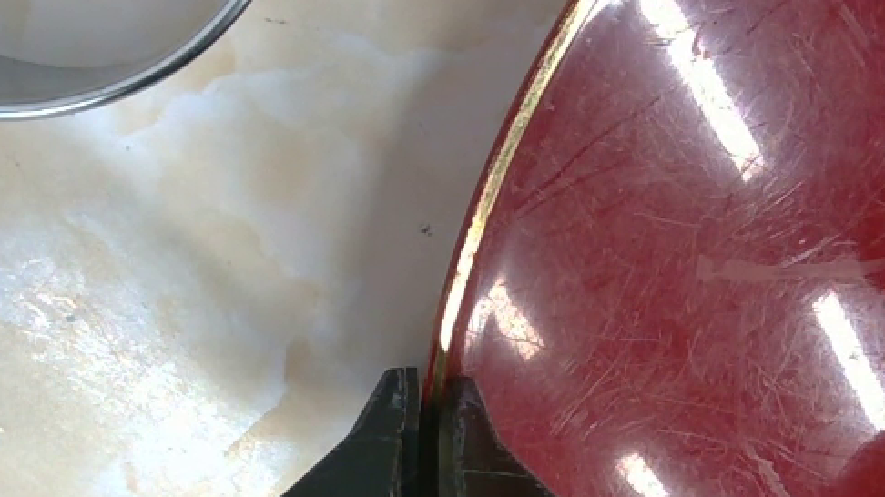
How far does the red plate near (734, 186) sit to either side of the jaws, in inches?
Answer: 2.2 inches to the right
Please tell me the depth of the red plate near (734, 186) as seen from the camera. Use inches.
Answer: 5.7 inches
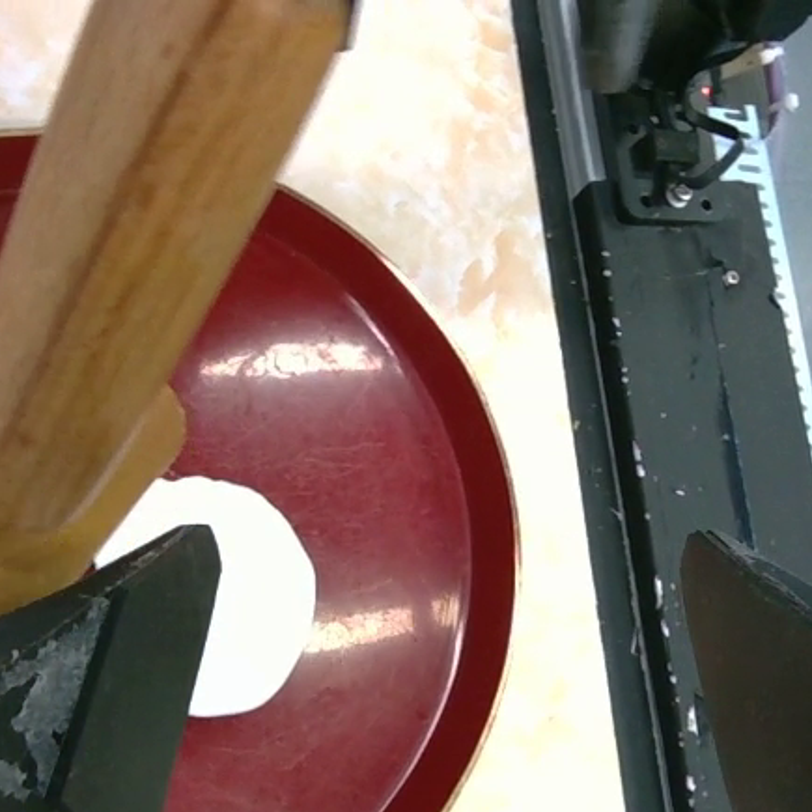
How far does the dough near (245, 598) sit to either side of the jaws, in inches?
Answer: 2.9 inches to the left
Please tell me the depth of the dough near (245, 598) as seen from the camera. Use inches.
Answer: 11.8 inches
